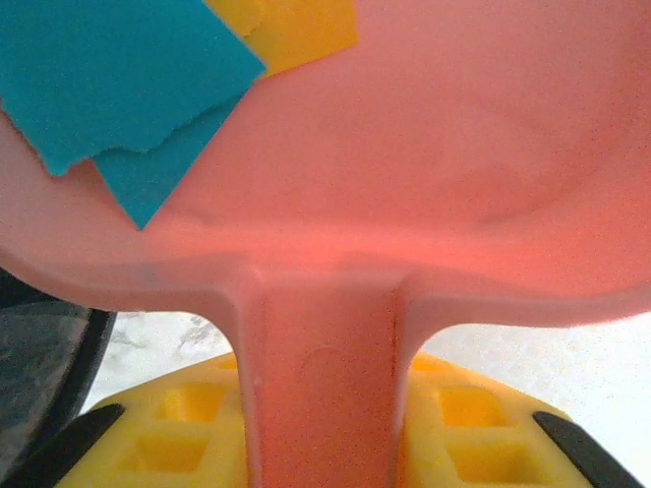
> Find the depth of pixel x=294, y=304. (Unit: cm)
6.7 cm from the camera.
> Looking at this photo, what's the depth of pixel x=234, y=425 in cm?
7.0 cm.
> Is distance camera to the orange scrap at x=300, y=25 smaller than 13 cm?
yes
> Distance between pixel x=156, y=358 and the orange scrap at x=300, y=25 please
(Unit: cm)
Somewhere around 48.1 cm.
> Which is closest to the camera between pixel x=284, y=391 and pixel x=156, y=358?
Pixel x=284, y=391 is nearer.
